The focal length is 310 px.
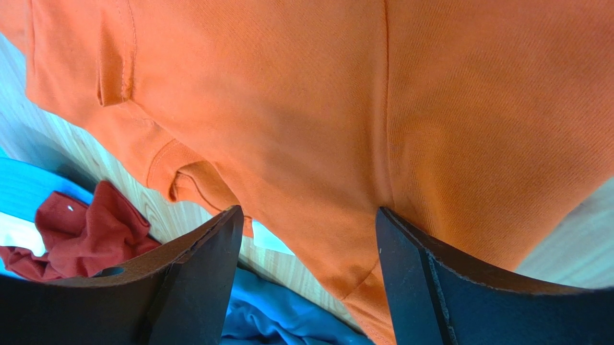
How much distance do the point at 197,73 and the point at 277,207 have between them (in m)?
0.079

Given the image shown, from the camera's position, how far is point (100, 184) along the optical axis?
0.311m

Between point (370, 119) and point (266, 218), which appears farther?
point (266, 218)

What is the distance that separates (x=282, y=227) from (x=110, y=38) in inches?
5.67

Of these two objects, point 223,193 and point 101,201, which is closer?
point 223,193

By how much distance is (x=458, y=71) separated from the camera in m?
0.100

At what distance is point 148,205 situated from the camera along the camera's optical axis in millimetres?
304

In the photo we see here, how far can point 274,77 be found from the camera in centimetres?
13.2

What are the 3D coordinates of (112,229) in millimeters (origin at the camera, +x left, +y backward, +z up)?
(198, -307, -53)

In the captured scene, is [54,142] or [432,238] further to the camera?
[54,142]

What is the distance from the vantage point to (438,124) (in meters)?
0.112

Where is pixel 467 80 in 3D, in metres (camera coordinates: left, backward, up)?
(-0.050, -0.100, 0.031)

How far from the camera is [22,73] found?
26.6 cm

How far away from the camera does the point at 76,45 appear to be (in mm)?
195

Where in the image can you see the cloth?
(310, 144)

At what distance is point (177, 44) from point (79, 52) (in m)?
0.095

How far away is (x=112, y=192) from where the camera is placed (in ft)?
1.036

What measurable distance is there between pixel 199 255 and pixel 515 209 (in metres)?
0.108
